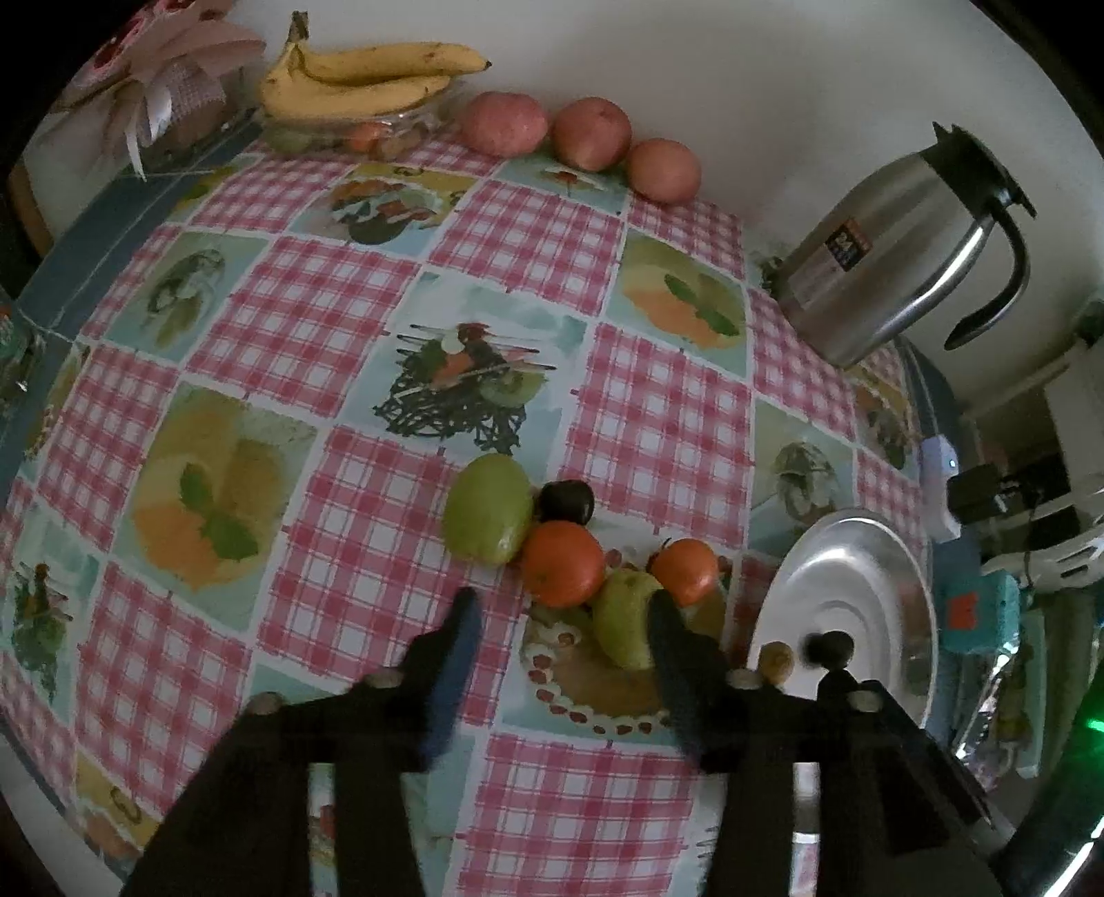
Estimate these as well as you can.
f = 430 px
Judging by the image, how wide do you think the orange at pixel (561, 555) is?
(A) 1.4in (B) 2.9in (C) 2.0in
(A)
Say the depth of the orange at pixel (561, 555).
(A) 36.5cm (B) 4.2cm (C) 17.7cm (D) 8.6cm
(C)
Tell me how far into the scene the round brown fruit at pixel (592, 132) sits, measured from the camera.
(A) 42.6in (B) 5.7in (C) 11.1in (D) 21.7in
(C)
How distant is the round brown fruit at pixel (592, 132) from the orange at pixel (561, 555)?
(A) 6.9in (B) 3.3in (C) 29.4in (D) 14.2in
(D)
